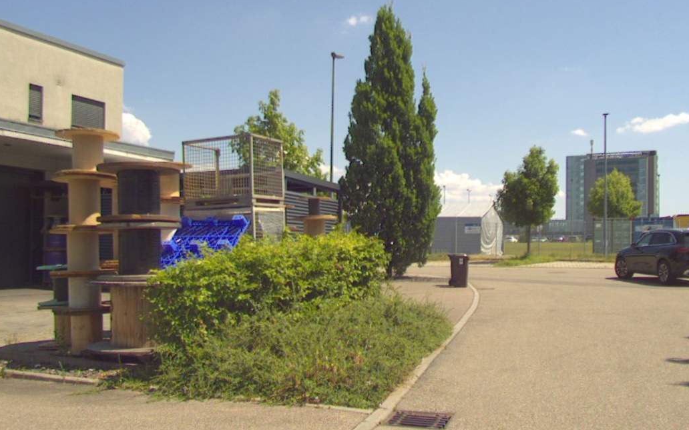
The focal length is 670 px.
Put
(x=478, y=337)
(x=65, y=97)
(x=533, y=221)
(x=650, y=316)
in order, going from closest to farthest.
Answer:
(x=478, y=337)
(x=650, y=316)
(x=65, y=97)
(x=533, y=221)

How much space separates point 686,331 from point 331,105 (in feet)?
57.5

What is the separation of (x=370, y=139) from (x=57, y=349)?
49.7 feet

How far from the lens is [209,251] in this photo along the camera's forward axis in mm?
7606

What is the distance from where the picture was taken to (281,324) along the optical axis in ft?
23.7

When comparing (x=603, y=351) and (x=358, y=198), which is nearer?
(x=603, y=351)

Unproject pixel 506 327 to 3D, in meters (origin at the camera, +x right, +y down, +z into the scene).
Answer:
(2.59, 1.74, 10.58)

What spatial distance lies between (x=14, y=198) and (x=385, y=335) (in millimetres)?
20736

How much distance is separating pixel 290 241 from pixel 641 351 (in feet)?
14.6

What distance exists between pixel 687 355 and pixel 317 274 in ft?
15.1

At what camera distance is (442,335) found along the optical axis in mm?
8898

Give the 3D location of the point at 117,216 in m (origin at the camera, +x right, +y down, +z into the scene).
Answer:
(-3.14, 0.02, 9.29)

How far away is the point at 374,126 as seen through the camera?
22.3 m

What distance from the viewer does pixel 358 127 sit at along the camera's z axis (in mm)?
22966

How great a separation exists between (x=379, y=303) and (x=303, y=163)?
20697 mm

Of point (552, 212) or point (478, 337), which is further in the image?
point (552, 212)

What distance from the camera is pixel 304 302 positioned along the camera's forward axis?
27.0ft

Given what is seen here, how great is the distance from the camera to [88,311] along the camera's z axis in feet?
27.1

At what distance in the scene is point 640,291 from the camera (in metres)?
16.0

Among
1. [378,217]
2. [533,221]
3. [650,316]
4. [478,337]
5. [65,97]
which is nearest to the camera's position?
[478,337]

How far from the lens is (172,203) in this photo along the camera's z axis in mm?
10284

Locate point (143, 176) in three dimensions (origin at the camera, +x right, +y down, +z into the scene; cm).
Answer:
(-239, -45, 797)

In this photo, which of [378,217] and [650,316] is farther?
[378,217]
